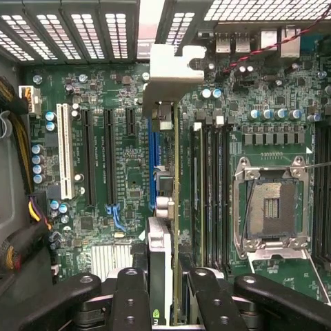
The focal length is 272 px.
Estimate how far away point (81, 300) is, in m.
0.09
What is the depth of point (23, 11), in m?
0.15
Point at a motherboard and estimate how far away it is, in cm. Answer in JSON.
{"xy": [111, 172], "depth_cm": 25.5}
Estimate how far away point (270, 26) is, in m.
0.23
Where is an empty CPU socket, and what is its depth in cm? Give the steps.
Pixel: (270, 207)
Edge pixels: (270, 165), (272, 247)
Span in the image = √((272 - 270)² + (247 - 165)²) = 82 px
True span ≈ 8.1 cm
Distance = focal length · true span / span in the image = 272 · 8.1 / 82 = 26.9 cm
